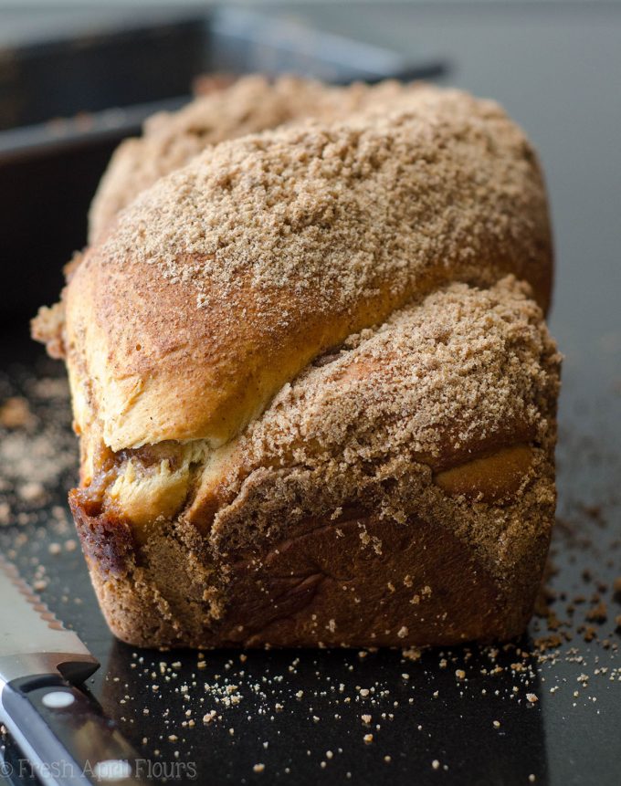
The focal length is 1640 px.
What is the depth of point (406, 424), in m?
0.363
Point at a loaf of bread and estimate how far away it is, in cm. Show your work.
Position in the image: (318, 376)
Endpoints: (272, 645), (363, 89)
Span in pixels = sqrt((363 - 272)^2 + (645 - 89)^2) = 563 px
Real span ≈ 13.0 cm
Distance = focal length * real span / span in pixels = 1640 * 13.0 / 563 = 37.9 cm
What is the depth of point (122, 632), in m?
0.393
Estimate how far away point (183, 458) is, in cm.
36.9
